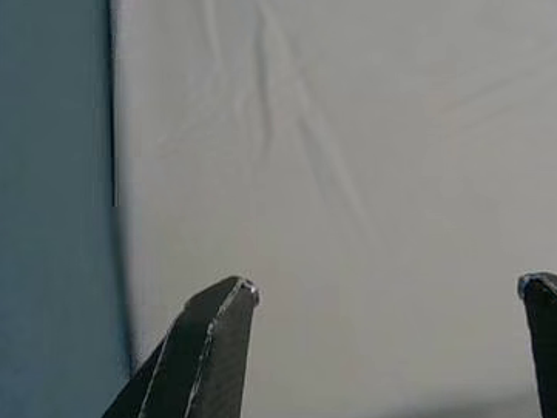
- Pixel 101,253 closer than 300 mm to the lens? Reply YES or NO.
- NO
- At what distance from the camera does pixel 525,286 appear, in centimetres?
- 11.1 cm
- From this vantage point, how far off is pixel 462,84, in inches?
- 18.0 in
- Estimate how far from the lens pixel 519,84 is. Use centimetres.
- 44.8 cm
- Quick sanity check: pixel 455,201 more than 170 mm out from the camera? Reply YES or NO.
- YES
